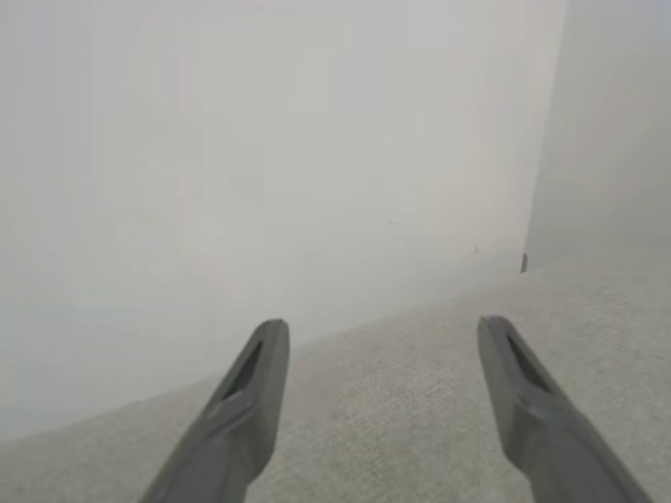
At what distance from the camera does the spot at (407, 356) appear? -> 25.7 cm
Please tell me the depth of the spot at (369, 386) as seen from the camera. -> 23.3 cm
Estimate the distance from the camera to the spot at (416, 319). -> 29.5 cm
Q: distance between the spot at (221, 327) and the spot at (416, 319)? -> 19.2 cm
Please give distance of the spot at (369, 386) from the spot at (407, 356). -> 3.4 cm
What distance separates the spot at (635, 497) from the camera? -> 5.8 cm
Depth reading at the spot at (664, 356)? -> 23.6 cm
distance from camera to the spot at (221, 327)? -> 41.6 cm
